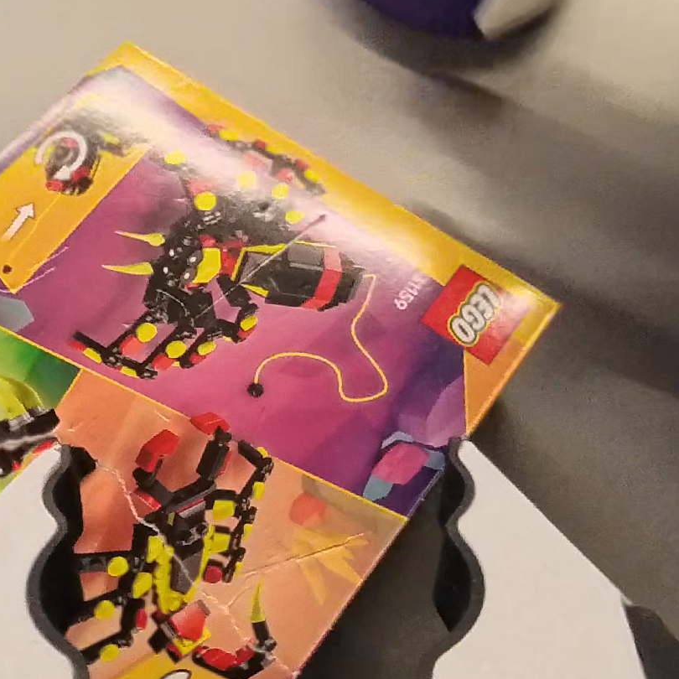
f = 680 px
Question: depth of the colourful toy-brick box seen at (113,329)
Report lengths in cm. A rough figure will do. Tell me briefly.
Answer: From the lens, the colourful toy-brick box seen at (113,329) is about 16 centimetres away.

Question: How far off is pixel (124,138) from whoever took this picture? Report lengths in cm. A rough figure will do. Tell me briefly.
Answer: The estimated depth of pixel (124,138) from the camera is 19 centimetres.

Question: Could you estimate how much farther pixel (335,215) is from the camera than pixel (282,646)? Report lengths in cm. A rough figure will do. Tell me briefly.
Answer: Subtracting the depth of pixel (282,646) from that of pixel (335,215) gives 6 centimetres.

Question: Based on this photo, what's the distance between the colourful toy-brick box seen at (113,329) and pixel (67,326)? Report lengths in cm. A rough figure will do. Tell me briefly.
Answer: The 3D distance between the colourful toy-brick box seen at (113,329) and pixel (67,326) comes to 1 centimetre.

